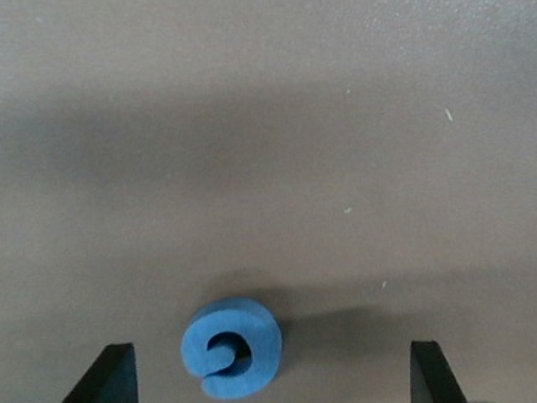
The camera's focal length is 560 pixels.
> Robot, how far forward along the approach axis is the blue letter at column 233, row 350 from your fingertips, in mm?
16 millimetres
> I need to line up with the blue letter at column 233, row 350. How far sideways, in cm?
Left by 1.4 centimetres
